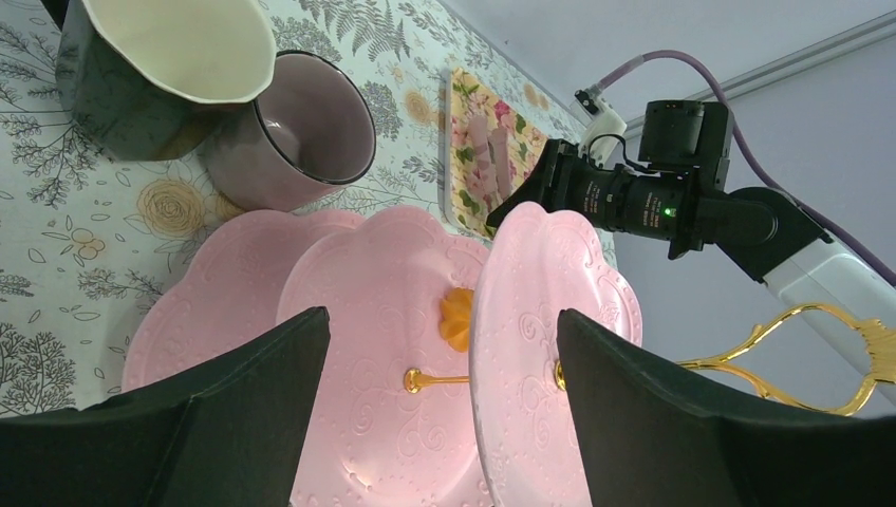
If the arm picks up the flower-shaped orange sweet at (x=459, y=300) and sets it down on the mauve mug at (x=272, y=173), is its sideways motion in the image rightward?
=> no
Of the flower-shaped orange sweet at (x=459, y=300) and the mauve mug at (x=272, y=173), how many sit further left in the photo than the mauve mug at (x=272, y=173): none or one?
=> none
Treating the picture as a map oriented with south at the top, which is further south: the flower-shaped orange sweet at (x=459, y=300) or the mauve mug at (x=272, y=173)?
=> the mauve mug
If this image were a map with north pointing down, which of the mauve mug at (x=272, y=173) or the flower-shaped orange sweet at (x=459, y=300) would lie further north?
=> the flower-shaped orange sweet
